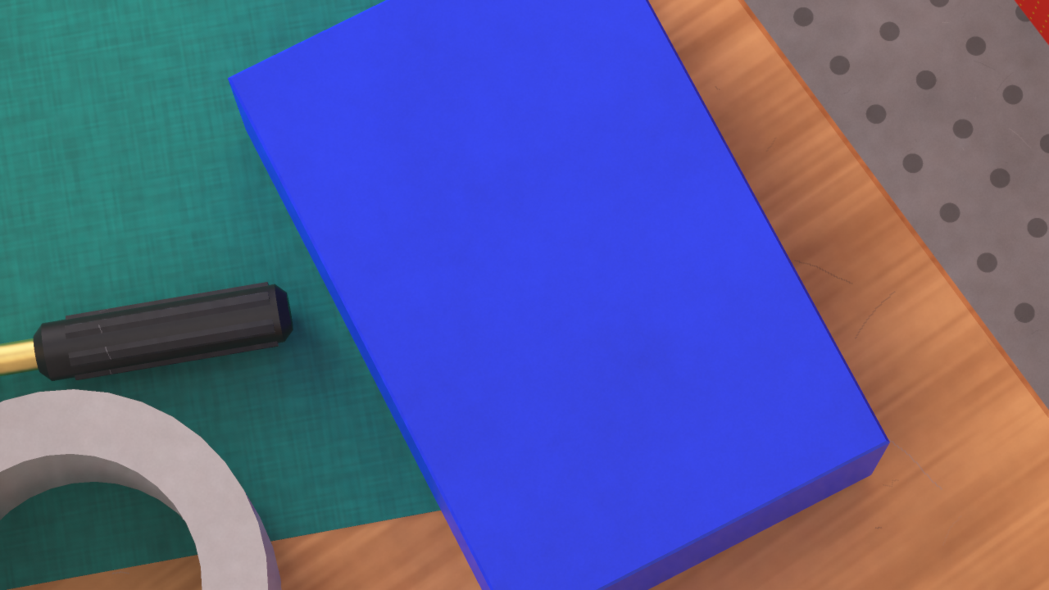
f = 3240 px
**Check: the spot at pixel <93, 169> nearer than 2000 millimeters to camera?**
Yes.

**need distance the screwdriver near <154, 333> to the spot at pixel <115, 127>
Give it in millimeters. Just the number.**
71

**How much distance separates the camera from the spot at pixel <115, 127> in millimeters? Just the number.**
973

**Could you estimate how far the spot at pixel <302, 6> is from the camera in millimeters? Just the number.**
980

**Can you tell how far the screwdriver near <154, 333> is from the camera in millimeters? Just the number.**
940

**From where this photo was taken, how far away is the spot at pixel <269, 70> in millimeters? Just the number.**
917

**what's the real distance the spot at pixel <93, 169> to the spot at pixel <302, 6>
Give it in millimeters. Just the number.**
80

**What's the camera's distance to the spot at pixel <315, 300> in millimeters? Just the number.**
960

